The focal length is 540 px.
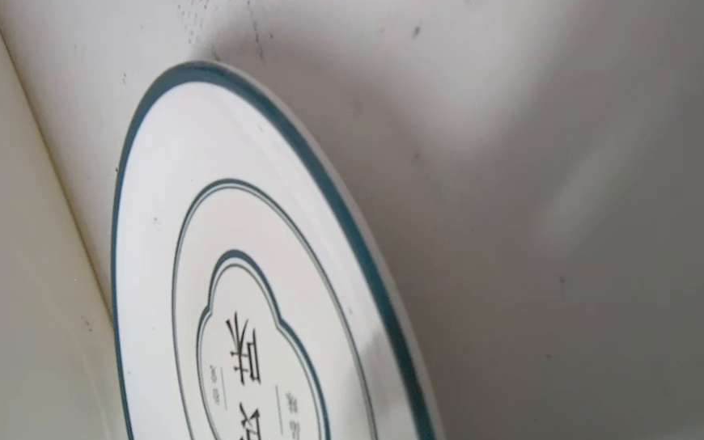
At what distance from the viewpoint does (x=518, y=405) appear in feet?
0.326

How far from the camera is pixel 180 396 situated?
7.67 inches

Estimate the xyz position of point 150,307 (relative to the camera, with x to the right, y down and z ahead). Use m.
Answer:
(-0.073, 0.030, 0.201)

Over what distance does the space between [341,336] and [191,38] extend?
11.1 cm

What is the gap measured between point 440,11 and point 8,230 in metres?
0.231

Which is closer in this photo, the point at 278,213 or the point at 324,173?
the point at 324,173

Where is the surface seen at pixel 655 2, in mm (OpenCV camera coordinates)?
(42, -28, 75)

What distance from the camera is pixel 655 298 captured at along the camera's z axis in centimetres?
7.9

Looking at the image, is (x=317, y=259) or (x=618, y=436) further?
(x=317, y=259)

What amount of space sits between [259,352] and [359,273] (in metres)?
0.060

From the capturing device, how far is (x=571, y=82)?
0.280ft

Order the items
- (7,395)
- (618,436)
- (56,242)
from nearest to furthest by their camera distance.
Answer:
1. (618,436)
2. (7,395)
3. (56,242)

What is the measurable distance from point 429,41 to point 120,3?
160 mm

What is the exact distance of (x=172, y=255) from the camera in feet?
0.593

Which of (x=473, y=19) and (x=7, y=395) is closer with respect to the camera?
(x=473, y=19)

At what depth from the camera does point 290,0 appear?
0.451 ft

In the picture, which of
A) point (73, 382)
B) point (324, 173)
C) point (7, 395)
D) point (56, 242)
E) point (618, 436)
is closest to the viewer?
point (618, 436)

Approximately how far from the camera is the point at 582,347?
88 millimetres

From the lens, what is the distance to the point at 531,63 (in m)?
0.090

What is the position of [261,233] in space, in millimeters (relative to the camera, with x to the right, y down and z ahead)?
(-23, 3, 139)

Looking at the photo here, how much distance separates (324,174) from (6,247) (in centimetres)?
20.3

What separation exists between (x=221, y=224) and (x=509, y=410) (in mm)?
91

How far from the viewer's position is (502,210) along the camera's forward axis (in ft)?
0.318
